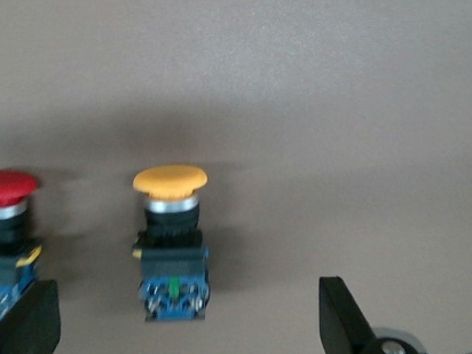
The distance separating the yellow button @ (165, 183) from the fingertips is 8 cm.
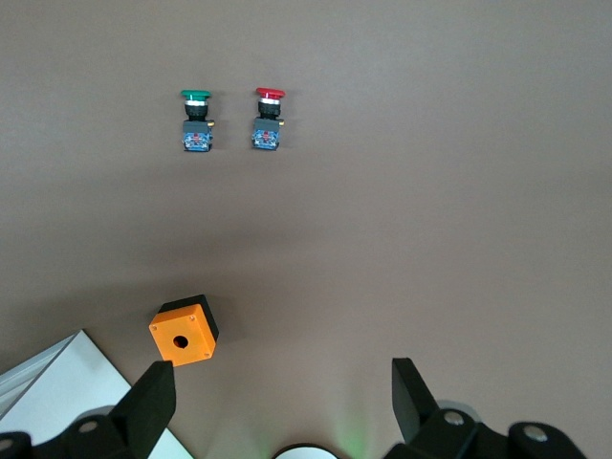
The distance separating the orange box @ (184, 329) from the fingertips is 42 cm.
